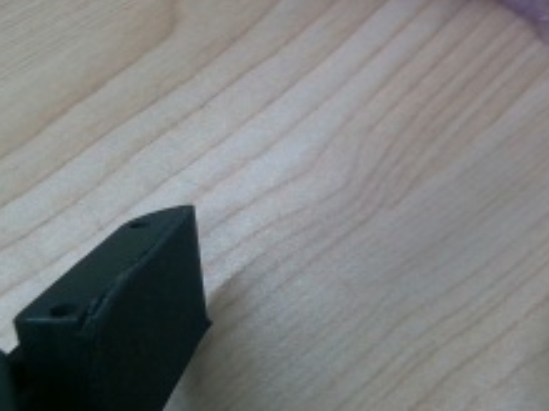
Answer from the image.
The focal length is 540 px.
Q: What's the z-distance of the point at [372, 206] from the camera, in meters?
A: 0.111
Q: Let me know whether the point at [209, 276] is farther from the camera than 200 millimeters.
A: no
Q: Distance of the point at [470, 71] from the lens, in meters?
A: 0.125
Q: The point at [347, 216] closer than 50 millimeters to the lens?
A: no
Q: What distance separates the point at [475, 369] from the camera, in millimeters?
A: 92
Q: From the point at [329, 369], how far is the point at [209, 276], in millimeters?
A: 30
